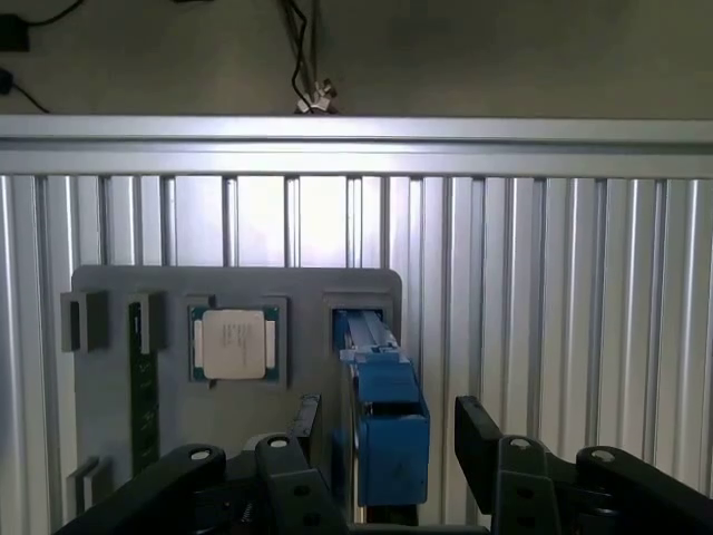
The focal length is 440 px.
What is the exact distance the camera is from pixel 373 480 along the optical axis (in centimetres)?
12.3

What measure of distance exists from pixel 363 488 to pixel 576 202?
9.36 inches

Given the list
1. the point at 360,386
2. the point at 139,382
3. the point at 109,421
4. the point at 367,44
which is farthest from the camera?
the point at 367,44

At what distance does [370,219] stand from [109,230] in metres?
0.166

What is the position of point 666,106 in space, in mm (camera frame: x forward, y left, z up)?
(1103, -791, 423)

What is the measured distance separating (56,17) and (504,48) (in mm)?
1103

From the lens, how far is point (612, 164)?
28.1 centimetres

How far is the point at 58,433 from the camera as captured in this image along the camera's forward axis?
281 millimetres

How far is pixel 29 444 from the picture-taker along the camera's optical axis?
0.924ft

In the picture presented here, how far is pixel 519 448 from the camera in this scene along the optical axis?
0.330 ft

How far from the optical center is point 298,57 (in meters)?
1.079

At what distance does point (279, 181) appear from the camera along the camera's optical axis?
0.909ft

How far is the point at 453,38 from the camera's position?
1080 mm

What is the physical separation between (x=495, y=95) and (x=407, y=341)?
990 mm

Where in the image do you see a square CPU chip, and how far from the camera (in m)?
(233, 342), 0.260 m

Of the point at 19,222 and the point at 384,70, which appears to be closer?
the point at 19,222

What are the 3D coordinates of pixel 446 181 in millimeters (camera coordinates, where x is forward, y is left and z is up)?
(280, -58, 58)

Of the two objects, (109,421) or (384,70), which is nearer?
(109,421)
